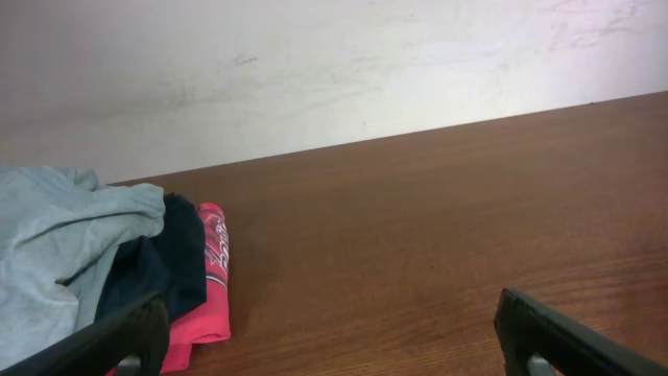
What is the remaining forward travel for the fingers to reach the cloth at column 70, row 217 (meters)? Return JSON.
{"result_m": 0.148}

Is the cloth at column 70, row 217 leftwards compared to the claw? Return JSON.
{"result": true}

